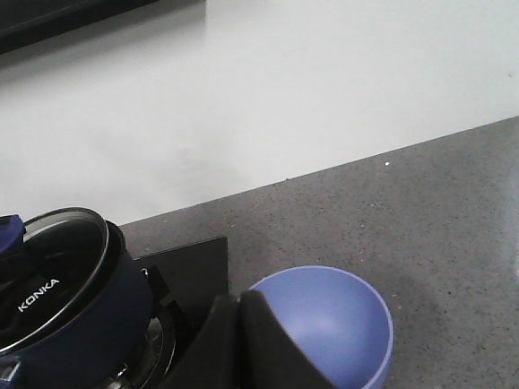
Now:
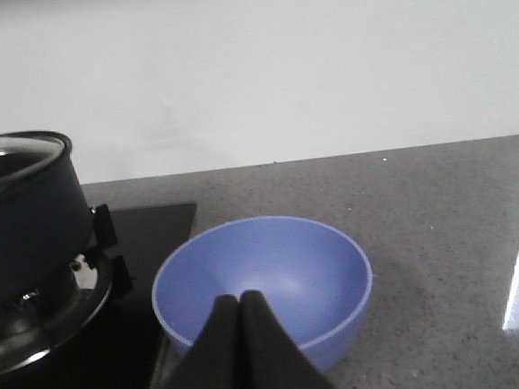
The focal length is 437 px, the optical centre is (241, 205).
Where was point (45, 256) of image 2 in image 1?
[127, 339]
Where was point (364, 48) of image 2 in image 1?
[354, 66]
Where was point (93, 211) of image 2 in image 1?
[146, 274]
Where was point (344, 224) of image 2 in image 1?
[361, 243]
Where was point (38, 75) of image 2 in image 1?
[63, 144]
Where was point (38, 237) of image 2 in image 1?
[120, 326]
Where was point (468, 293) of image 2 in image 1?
[474, 304]
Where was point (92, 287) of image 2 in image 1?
[159, 336]
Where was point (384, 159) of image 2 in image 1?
[387, 164]
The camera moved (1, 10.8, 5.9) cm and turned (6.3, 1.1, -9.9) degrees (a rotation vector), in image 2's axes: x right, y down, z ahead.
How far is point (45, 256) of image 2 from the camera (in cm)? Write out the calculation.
Same point in image 1: (127, 339)
Lens distortion: small
Corrected for the turn = (127, 339) rotated by (-6.3, -1.1, 9.9) degrees = (87, 371)
Parallax in y = 371 - 256 = 115 px
Pixels from centre = 371 - 205 = 166 px
Depth = (focal length · move down - pixels from centre · move ahead) / parallax = (437 · 10.8 - 166 · 5.9) / 115 = (4719.6 - 979.4) / 115 = 3740.2 / 115 = 32.5 cm
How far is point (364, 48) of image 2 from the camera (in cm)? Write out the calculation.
Same point in image 1: (354, 66)
Lens distortion: small
Corrected for the turn = (354, 66) rotated by (-6.3, -1.1, 9.9) degrees = (360, 138)
Parallax in y = 138 - 48 = 90 px
Pixels from centre = 138 - 205 = -67 px
Depth = (focal length · move down - pixels from centre · move ahead) / parallax = (437 · 10.8 - (-67) · 5.9) / 90 = (4719.6 - (-395.3)) / 90 = 5114.9 / 90 = 56.8 cm
